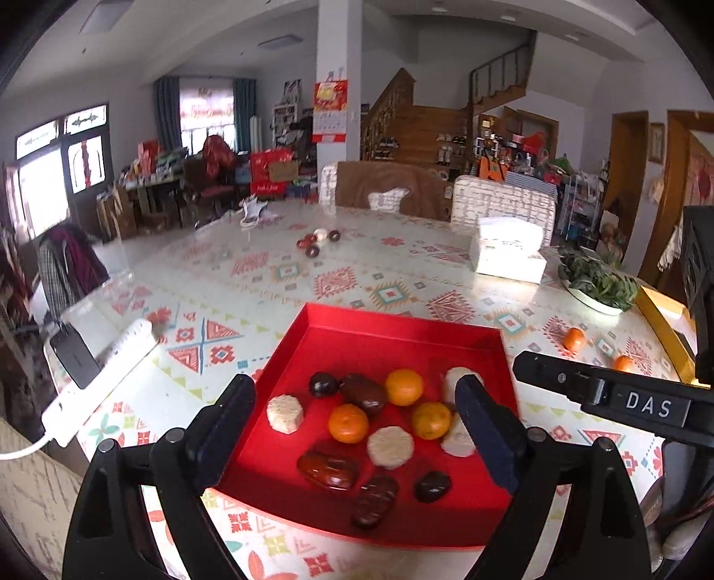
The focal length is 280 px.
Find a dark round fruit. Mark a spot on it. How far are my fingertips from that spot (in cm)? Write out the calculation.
Where the fingertips would meet: pixel (355, 372), depth ~ 13.1 cm
Dark round fruit: pixel (323, 385), depth ~ 23.6 cm
Forward = object depth - fingertip depth = 23.6 - 13.1 = 10.5 cm
Right of the fingertips ~ -2.9 cm
Down from the fingertips ~ 4.1 cm
Straight-line distance = sqrt(forward**2 + right**2 + down**2) = sqrt(10.5**2 + (-2.9)**2 + 4.1**2) = 11.6 cm
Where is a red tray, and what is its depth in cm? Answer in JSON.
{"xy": [335, 341], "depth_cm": 31.5}
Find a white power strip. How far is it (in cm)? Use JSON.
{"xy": [125, 357], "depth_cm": 24.5}
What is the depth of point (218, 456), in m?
0.071
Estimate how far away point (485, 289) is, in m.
0.426
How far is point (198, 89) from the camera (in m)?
3.913
